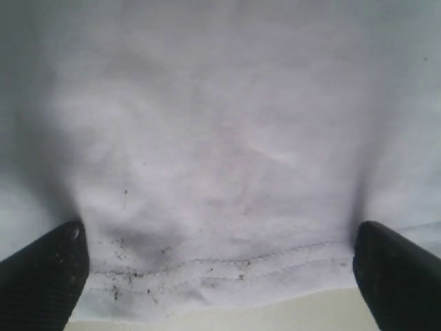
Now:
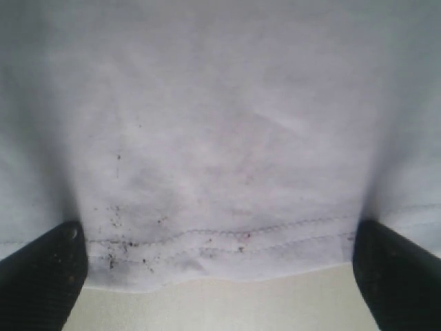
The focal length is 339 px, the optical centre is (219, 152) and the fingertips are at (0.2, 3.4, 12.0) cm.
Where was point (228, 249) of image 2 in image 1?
[229, 277]
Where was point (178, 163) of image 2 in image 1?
[180, 197]
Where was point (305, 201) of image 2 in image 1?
[299, 228]
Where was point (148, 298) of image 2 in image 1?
[152, 328]
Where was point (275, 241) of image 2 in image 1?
[273, 267]
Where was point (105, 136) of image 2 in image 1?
[112, 172]
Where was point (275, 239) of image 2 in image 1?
[273, 265]
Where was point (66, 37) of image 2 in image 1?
[74, 85]
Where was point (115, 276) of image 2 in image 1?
[119, 307]
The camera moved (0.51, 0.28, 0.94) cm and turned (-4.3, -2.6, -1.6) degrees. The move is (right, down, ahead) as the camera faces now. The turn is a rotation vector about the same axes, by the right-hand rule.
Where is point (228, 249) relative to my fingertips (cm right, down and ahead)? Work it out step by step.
In image 1: (229, 277)
Lens distortion: small
Corrected for the turn = (229, 277) rotated by (4.3, 2.6, 1.6) degrees = (241, 249)
Parallax in x = 241 - 228 = 13 px
Pixels from centre = 241 - 219 = 22 px
Depth = (focal length * move right - pixels from centre * move ahead) / parallax = (339 * 0.51 - 22 * 0.94) / 13 = (172.89 - 20.68) / 13 = 152.21 / 13 = 11.7 cm
Right of the camera = (x - centre x) * depth / focal length = (228 - 219) * 11.7 / 339 = 0.3 cm
Down from the camera = (y - centre y) * depth / focal length = (249 - 152) * 11.7 / 339 = 3.3 cm
Offset = (right, down, depth) - fingertips = (0.3, 3.3, 11.7) - (0.2, 3.4, 12.0) = (0.1, -0.1, -0.3) cm
Between the fingers? yes
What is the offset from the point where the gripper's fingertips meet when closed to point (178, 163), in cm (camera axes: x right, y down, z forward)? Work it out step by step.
In image 1: (180, 197)
Lens distortion: small
Corrected for the turn = (180, 197) rotated by (4.3, 2.6, 1.6) degrees = (195, 170)
Parallax in x = 195 - 178 = 17 px
Pixels from centre = 195 - 219 = -24 px
Depth = (focal length * move right - pixels from centre * move ahead) / parallax = (339 * 0.51 - (-24) * 0.94) / 17 = (172.89 - (-22.56)) / 17 = 195.45 / 17 = 11.5 cm
Right of the camera = (x - centre x) * depth / focal length = (178 - 219) * 11.5 / 339 = -1.4 cm
Down from the camera = (y - centre y) * depth / focal length = (163 - 152) * 11.5 / 339 = 0.4 cm
Offset = (right, down, depth) - fingertips = (-1.4, 0.4, 11.5) - (0.2, 3.4, 12.0) = (-1.6, -3.0, -0.5) cm
Between the fingers? no
